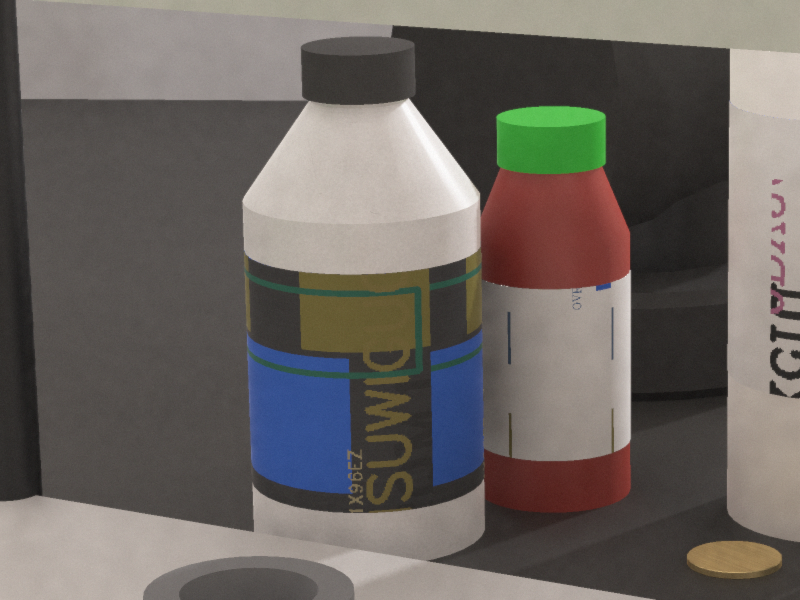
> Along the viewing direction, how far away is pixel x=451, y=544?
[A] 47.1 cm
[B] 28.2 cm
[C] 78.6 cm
C
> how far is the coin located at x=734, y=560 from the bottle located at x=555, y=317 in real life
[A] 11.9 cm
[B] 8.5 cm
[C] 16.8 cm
B
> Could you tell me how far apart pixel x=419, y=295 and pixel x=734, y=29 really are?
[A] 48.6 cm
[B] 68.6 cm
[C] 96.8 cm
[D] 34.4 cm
D
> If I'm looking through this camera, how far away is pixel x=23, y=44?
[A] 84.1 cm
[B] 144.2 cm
B
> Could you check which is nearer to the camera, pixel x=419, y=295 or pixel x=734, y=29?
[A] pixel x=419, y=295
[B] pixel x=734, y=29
B
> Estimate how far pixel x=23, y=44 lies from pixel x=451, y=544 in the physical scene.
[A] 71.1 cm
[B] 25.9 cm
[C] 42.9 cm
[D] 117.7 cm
A
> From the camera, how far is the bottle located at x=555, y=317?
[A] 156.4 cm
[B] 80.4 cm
B
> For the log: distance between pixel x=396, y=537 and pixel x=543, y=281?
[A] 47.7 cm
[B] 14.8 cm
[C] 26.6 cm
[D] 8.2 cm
D
